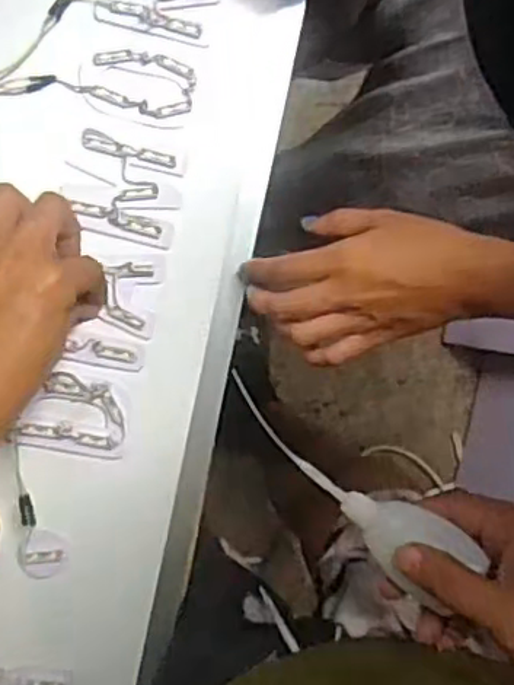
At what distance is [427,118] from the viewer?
526 millimetres

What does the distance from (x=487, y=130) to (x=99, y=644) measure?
1.360 ft

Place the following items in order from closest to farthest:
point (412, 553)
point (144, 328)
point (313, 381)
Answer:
point (412, 553), point (144, 328), point (313, 381)

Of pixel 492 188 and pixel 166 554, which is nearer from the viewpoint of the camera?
pixel 492 188

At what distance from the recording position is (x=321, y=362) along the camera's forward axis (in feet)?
1.77

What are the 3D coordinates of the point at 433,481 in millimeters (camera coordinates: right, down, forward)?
(294, 232, 1405)

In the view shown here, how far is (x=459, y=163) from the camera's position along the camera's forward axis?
514 millimetres

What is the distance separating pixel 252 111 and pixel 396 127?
100 millimetres

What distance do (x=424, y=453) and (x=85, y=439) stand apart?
98.4 centimetres

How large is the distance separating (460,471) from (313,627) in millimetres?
929

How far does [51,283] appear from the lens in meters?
0.45

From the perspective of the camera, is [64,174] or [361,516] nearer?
[361,516]

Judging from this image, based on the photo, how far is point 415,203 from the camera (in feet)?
1.86

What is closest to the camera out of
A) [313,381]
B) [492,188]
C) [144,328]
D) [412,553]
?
[412,553]

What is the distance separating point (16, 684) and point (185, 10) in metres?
0.47

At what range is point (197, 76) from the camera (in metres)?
0.56

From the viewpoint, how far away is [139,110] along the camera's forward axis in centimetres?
55.0

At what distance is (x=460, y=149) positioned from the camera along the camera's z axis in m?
0.51

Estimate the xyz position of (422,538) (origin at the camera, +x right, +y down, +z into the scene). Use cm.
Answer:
(8.9, 10.5, 45.0)

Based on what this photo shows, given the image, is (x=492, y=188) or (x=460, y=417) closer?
(x=492, y=188)

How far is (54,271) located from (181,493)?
0.20 metres

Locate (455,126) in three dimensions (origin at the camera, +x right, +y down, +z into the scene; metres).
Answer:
(0.121, -0.133, 0.503)

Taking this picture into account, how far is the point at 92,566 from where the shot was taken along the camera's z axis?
0.55m
